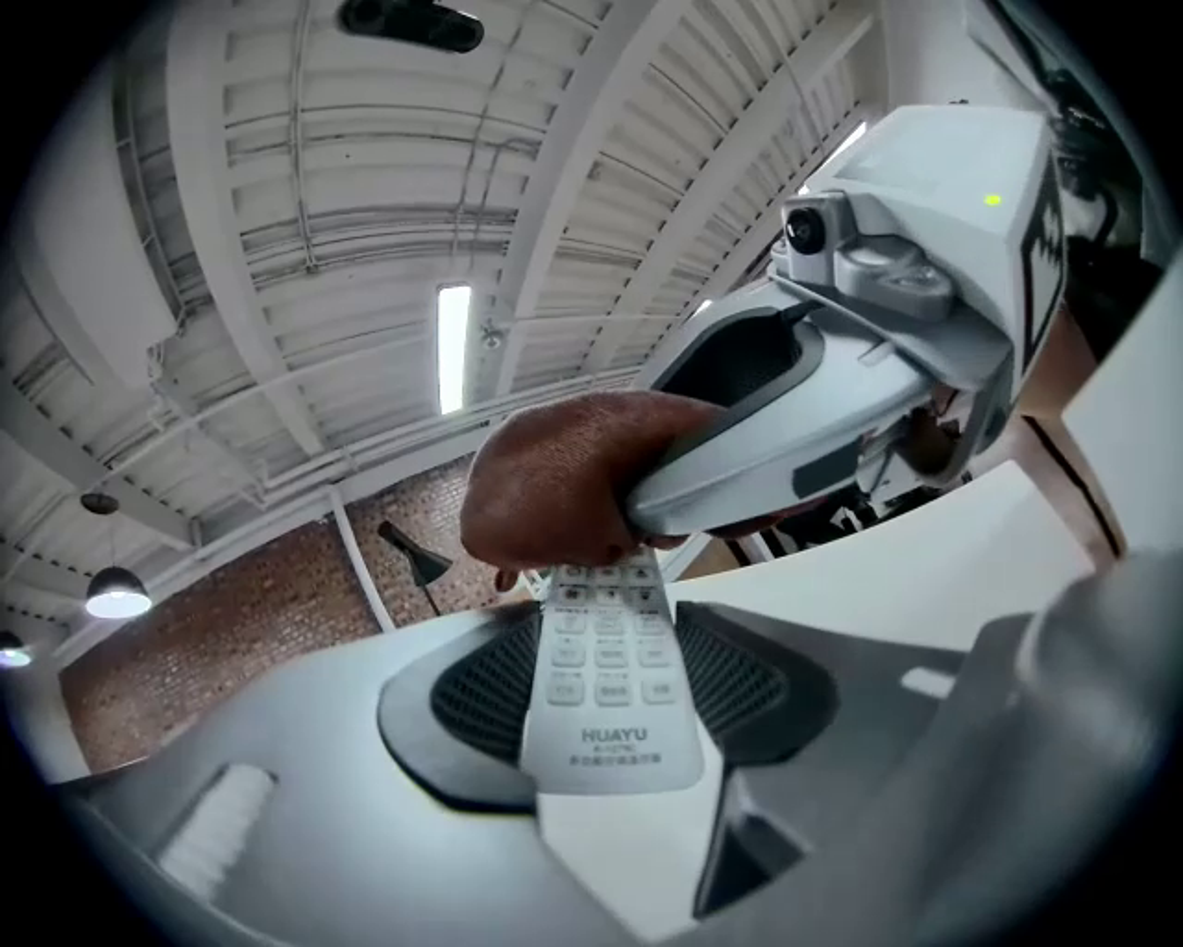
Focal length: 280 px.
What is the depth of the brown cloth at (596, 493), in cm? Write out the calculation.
Actual span ≈ 5.5 cm
Endpoints: (573, 397), (613, 561)
Apparent span = √((613 − 573)² + (561 − 397)²) = 169 px
Distance from the camera = focal length × actual span ÷ apparent span = 280 × 5.5 ÷ 169 = 9.1 cm
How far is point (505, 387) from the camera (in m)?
2.858
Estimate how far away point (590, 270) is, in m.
2.425
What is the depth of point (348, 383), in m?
1.850
